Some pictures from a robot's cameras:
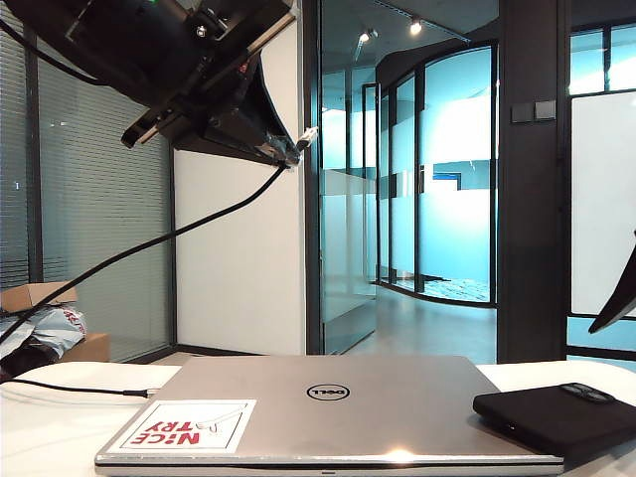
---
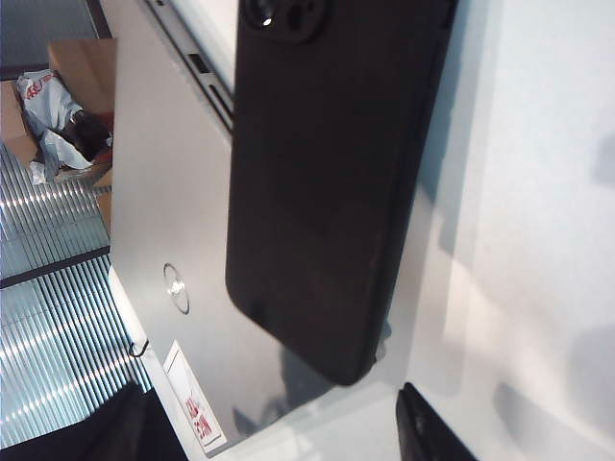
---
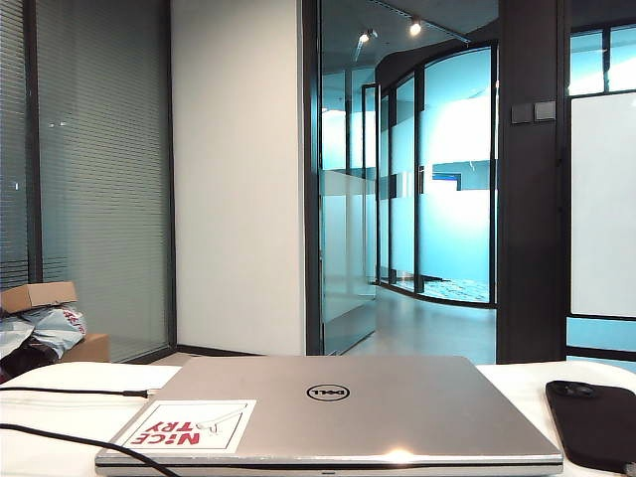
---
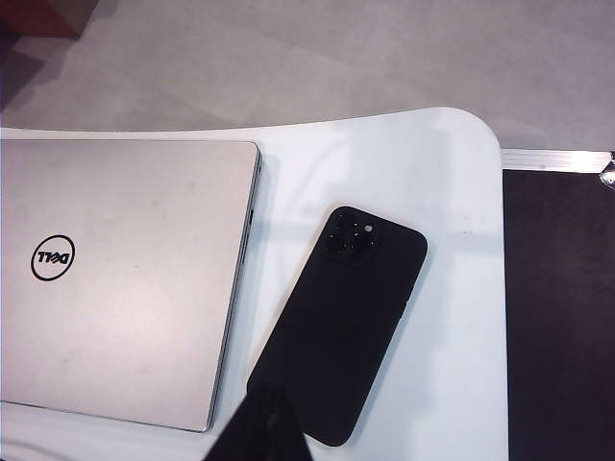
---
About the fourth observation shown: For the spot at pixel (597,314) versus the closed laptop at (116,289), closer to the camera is the closed laptop at (116,289).
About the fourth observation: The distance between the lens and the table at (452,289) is 319 mm.
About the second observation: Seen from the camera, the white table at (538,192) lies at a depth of 116 mm.
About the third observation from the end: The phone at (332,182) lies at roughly 147 mm from the camera.
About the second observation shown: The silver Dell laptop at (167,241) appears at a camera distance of 304 mm.
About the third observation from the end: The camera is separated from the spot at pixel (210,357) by 310 mm.
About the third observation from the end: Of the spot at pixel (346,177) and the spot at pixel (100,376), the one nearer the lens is the spot at pixel (346,177).
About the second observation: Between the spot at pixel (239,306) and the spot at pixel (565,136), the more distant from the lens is the spot at pixel (239,306).
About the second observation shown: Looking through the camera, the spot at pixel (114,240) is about 425 mm away.
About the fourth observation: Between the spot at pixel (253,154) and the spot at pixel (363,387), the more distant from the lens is the spot at pixel (253,154).
